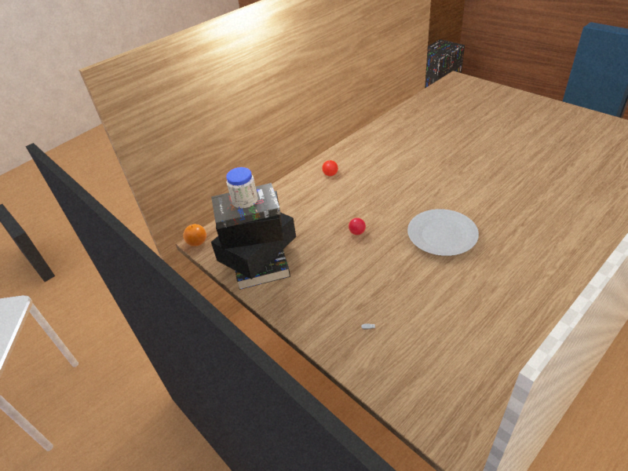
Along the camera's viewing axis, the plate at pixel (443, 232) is one hundred fifty-four centimetres out.
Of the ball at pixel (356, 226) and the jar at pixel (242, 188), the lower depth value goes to the jar.
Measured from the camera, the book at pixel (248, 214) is one hundred thirty-four centimetres away.
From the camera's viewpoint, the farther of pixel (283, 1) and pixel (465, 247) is pixel (283, 1).
